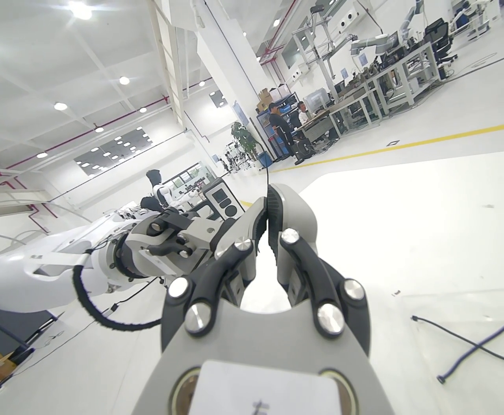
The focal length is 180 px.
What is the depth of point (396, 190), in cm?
42.5
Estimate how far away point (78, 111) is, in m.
4.844
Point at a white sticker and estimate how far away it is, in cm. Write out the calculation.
Pixel: (228, 388)
Edges: (196, 387), (337, 387)
Size in pixels = 337 - 196 = 141 px
True size ~ 3.5 cm
Depth = focal length * true size / size in pixels = 180 * 3.5 / 141 = 4.5 cm
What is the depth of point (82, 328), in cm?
263.9
